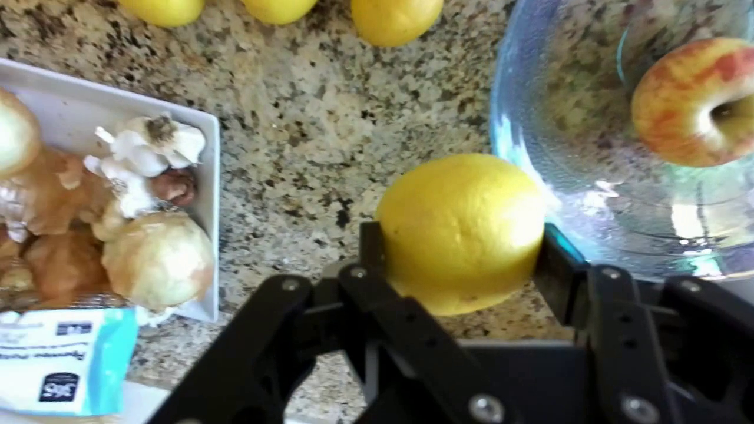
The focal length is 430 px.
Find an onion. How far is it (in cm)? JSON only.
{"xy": [158, 261], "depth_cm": 37.1}
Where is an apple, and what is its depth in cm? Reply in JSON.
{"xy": [692, 102], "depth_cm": 27.1}
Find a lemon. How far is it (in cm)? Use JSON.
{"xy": [459, 215], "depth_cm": 14.0}
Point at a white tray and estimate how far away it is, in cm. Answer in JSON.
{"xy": [74, 105], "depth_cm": 36.9}
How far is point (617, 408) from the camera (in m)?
0.070
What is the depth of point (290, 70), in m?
0.351
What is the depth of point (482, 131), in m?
0.367
